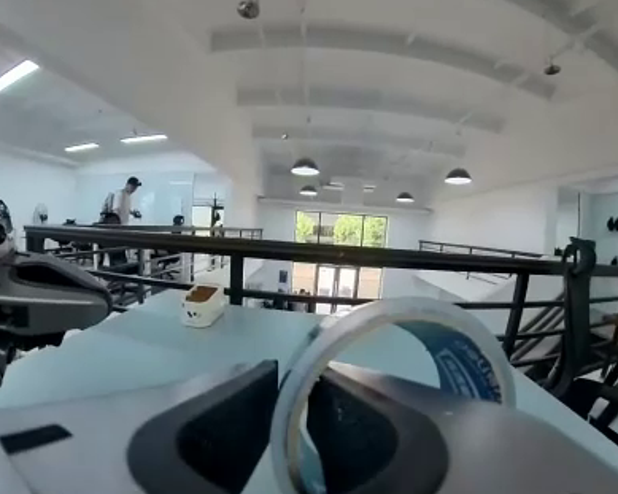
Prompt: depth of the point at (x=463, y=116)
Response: 13.1 feet.

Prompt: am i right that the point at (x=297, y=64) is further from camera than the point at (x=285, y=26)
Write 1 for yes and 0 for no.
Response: 1

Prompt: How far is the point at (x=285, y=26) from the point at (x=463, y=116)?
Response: 12.1 feet.

